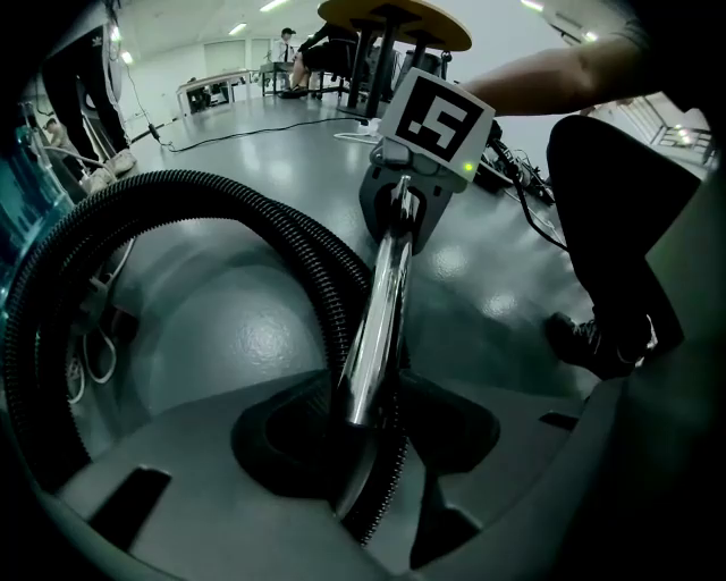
Input: Measure how far the surface at [388, 173] and the surface at [322, 204] are from each other. I need it in mm. Format: JSON
Output: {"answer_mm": 171}
Input: closer to camera: the surface at [322, 204] or the surface at [436, 364]? Format: JSON
Output: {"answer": "surface at [436, 364]"}
Input: Tell me the distance from the viewpoint to the surface at [419, 146]. I need it in mm. Format: JSON
Output: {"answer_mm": 124}
Input: What depth would a depth sensor at the camera report for the surface at [450, 188], in mm? Format: JSON
Output: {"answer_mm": 159}
Input: How far does the surface at [475, 150] lie from the point of view of this shot, in mm? Format: JSON
Output: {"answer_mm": 109}
Input: Camera distance of the surface at [422, 369], in mm? Format: JSON
Output: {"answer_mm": 194}
Input: Give an estimate of the distance between the surface at [436, 364] and the surface at [422, 369]. I need it in mm. Format: JSON
Output: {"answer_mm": 21}
Input: I want to know how far the surface at [388, 173] is from the camera. I need it in mm. Format: JSON
Output: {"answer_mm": 171}
